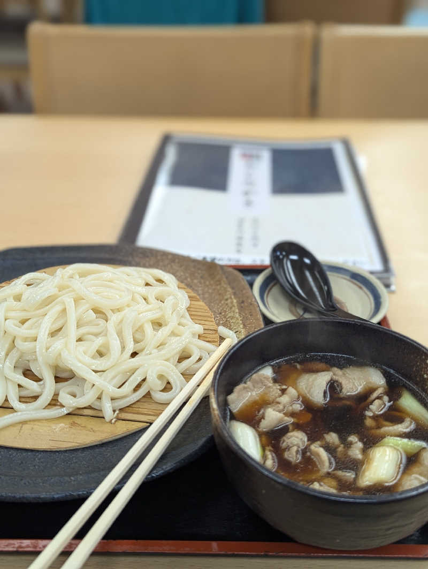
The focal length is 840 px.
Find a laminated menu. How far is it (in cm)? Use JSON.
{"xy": [257, 202], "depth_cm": 84.3}
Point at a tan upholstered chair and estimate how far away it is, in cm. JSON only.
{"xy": [173, 70], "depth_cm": 109.0}
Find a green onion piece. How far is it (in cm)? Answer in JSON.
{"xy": [403, 444], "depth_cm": 51.6}
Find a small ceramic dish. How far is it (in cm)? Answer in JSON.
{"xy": [344, 293], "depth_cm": 66.4}
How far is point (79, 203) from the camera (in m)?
0.834
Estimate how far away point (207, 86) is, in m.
1.104
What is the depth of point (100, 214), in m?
0.814
